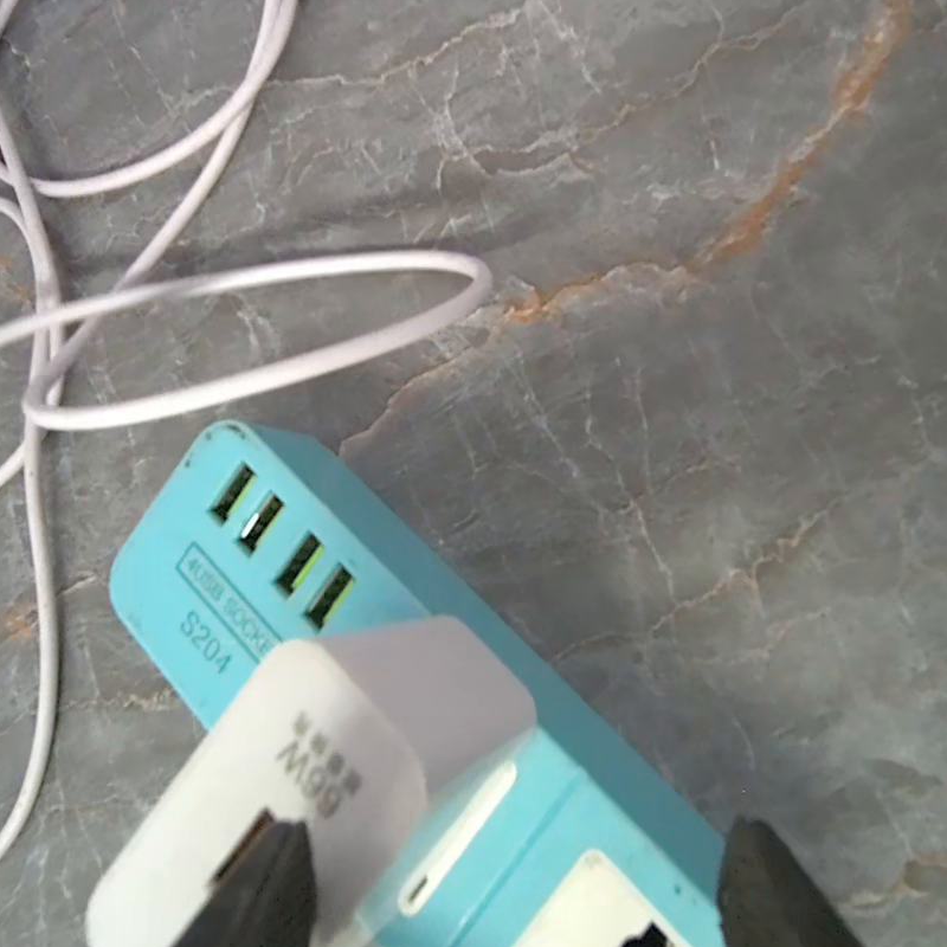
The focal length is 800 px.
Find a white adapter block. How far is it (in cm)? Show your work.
Location: (366, 720)
Edge pixels: (203, 743), (377, 879)
Span in pixels = √((377 − 203)² + (879 − 743)²) = 221 px
Physical span ≈ 2.8 cm
Depth = focal length × physical span / span in pixels = 800 × 2.8 / 221 = 10.1 cm
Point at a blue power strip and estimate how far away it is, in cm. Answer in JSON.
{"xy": [263, 552], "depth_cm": 15.5}
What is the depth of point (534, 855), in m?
0.14
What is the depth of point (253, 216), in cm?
21.4
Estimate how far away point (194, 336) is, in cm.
21.4
